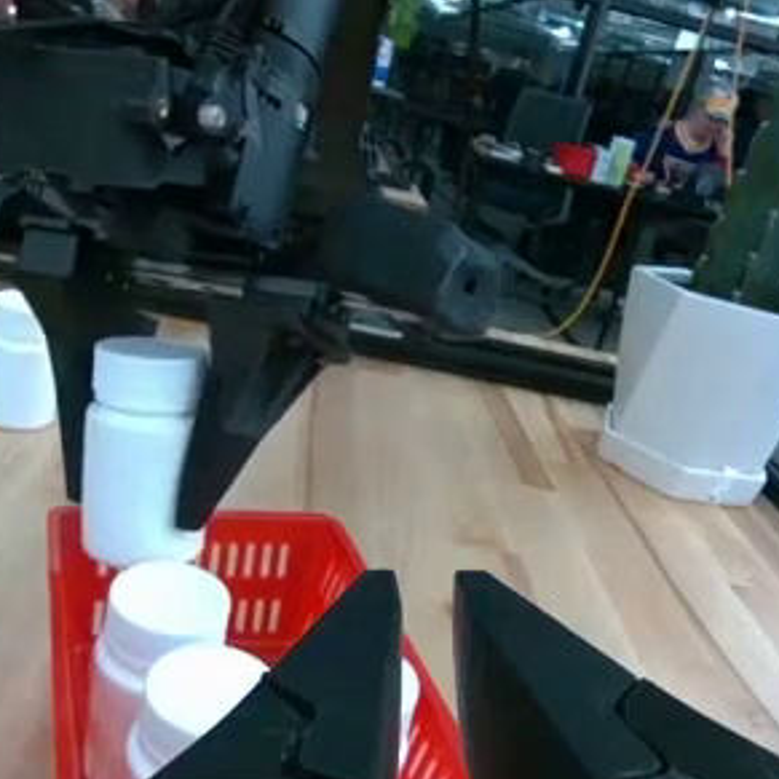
**Question:** With the round cap at x=148, y=370 as the fixed target, is the basket at x=279, y=555 moved down or up in the image?
A. down
B. up
**Answer:** B

**Question:** If the basket at x=279, y=555 were picked up and set down at the round cap at x=148, y=370, which way would it have moved across the image: left or right?
A. right
B. left
**Answer:** B

**Question:** Quick one: the round cap at x=148, y=370 narrower than 6.1 centimetres?
A. Yes
B. No
**Answer:** A

